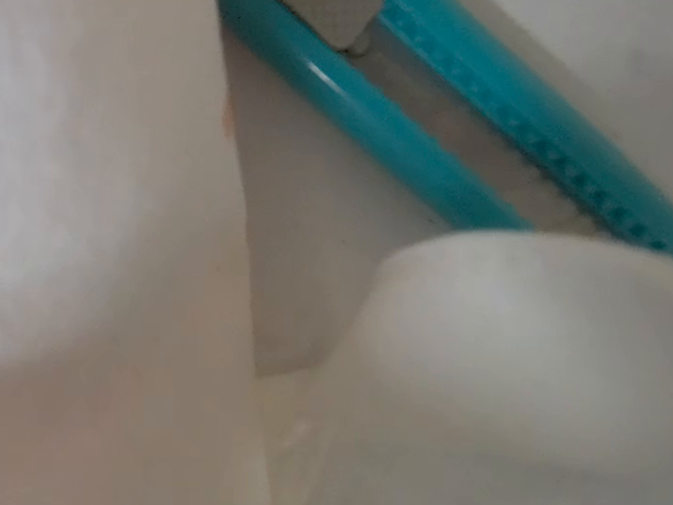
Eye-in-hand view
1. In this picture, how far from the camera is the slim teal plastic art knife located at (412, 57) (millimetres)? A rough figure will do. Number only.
133
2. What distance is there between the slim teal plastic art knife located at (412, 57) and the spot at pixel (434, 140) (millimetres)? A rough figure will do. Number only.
17
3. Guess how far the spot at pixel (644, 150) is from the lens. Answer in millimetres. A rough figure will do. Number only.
147
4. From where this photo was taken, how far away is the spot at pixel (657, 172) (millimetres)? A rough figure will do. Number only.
148
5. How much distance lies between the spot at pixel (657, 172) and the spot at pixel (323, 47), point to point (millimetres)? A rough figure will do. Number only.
69
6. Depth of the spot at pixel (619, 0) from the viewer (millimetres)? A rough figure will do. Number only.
146
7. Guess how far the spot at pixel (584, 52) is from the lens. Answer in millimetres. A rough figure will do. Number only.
145
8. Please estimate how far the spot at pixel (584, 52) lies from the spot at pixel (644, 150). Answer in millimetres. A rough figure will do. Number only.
21
